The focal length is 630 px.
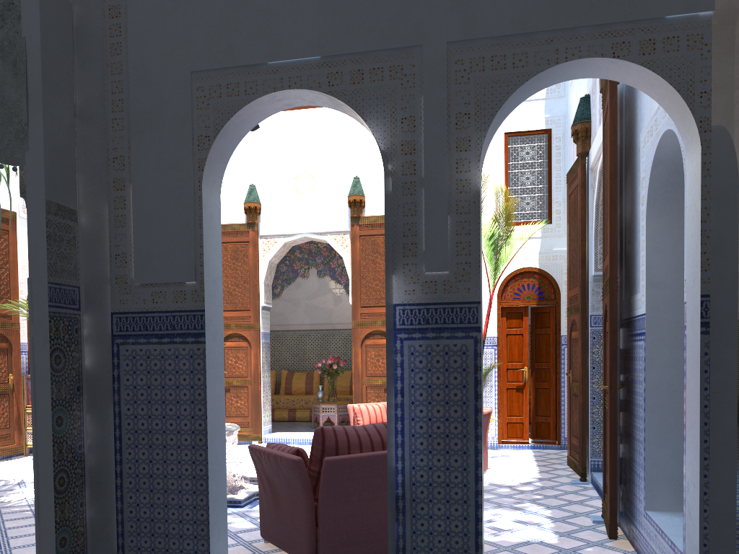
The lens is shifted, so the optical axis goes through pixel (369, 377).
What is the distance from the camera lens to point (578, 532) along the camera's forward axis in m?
3.57

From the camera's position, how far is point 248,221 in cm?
714

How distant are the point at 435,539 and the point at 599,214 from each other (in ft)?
11.0

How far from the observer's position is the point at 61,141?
240cm

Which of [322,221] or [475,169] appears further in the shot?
[322,221]

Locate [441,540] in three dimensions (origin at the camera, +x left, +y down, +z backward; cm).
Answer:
(-25, 58, -223)

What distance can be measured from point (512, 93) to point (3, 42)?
1.77m

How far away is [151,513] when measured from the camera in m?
2.47

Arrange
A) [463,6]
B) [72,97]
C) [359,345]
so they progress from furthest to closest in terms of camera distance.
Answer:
1. [359,345]
2. [72,97]
3. [463,6]

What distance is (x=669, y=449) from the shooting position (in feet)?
9.70

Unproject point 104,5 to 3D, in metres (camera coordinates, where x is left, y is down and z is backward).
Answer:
(1.02, -1.43, -2.43)

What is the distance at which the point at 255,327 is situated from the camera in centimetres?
718

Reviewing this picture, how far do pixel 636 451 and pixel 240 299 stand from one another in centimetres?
506

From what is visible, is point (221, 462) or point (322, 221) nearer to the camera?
point (221, 462)

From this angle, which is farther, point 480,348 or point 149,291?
point 149,291

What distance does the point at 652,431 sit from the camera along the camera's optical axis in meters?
2.97

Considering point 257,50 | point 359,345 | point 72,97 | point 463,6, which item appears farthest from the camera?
point 359,345

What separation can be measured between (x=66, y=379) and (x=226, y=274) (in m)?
4.96

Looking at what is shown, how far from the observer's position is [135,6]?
7.87 feet

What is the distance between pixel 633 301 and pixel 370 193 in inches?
167

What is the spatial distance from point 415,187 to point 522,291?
4.68 m

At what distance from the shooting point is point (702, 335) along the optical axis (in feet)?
6.67

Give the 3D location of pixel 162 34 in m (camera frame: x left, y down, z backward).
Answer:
(0.78, -1.29, -2.38)
